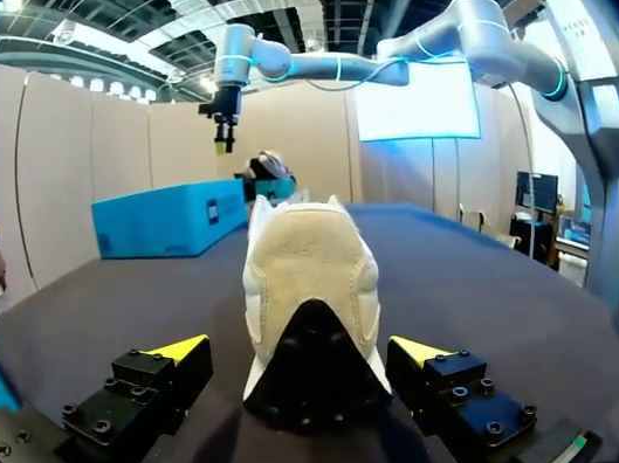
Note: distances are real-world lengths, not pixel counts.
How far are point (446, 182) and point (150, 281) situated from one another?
235.7 centimetres

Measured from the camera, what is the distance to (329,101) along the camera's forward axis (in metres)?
2.214

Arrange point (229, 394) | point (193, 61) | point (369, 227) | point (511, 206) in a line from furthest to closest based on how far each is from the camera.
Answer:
point (193, 61)
point (511, 206)
point (369, 227)
point (229, 394)

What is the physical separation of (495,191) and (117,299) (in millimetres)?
2734

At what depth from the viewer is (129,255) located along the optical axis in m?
0.443

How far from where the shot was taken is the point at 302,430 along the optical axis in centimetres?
10.9

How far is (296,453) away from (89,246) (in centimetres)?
209.7

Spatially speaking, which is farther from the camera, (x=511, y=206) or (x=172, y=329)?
(x=511, y=206)

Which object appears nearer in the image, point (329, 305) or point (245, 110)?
point (329, 305)

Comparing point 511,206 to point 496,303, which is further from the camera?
point 511,206

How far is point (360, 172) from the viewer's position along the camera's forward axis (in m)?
2.313

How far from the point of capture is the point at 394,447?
0.090 metres

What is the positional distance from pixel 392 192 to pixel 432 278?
2.061 metres

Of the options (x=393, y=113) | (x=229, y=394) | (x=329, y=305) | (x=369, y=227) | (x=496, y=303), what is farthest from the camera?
(x=393, y=113)

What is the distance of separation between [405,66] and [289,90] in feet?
6.439

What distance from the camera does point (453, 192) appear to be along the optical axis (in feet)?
6.664

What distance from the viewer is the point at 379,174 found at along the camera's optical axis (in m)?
2.232

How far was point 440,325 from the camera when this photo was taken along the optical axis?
7.83 inches

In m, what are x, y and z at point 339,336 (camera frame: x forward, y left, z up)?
(0.095, -0.013, -0.043)

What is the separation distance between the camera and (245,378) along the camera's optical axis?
0.152 meters

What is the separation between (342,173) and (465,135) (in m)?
1.241

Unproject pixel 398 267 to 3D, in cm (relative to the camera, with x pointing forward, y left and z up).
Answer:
(34.7, -13.2, -5.1)

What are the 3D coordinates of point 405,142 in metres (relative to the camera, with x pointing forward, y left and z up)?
(2.072, -0.888, 0.836)
